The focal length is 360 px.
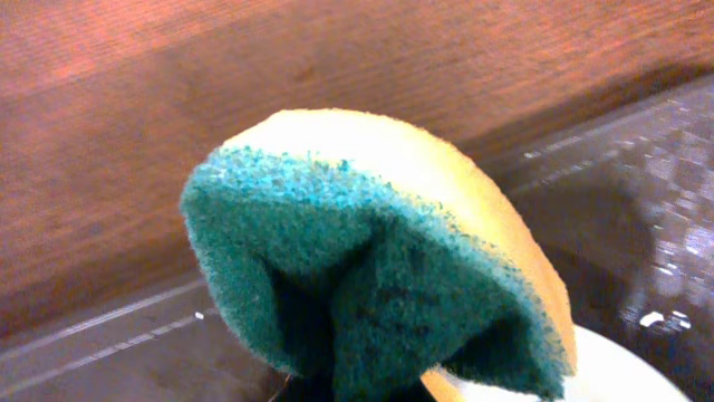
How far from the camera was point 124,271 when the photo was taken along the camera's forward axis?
0.444 ft

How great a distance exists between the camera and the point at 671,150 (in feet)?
0.509

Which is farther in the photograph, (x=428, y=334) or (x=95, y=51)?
(x=95, y=51)

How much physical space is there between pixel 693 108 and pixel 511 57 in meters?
0.084

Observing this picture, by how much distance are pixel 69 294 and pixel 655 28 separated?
0.271 meters

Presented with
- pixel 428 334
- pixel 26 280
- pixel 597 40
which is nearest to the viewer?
pixel 428 334

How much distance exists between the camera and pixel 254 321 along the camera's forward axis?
0.257 ft

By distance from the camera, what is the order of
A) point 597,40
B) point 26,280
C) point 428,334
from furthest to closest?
point 597,40, point 26,280, point 428,334

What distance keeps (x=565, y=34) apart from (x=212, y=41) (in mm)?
155

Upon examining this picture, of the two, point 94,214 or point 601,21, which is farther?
point 601,21

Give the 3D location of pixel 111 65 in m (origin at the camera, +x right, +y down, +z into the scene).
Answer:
(-0.103, -0.056, 0.148)

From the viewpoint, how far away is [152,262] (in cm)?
13.6

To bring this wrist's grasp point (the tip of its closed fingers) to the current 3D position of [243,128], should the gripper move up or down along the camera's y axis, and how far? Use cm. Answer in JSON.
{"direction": "up", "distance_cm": 6.3}

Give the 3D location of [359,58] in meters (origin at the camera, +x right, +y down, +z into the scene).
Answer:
(0.000, -0.061, 0.154)

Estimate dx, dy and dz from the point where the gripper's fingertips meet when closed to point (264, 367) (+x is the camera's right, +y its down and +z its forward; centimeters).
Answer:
(-3.4, 2.7, 3.7)

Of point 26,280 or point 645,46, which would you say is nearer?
point 26,280

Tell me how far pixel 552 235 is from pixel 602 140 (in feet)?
0.158

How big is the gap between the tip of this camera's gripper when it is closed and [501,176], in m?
0.091

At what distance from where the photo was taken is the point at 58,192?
13.9 cm

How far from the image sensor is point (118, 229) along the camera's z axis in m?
0.138

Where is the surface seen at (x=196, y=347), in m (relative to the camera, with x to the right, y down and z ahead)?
(-0.060, 0.053, 0.132)

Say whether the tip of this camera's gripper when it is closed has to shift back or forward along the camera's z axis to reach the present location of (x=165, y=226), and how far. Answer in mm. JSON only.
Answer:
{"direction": "forward", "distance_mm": 44}

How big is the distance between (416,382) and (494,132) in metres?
0.117

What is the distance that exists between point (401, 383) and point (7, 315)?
153 millimetres

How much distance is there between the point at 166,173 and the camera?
0.466ft

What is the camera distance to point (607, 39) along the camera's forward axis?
163 mm

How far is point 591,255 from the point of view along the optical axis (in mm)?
146
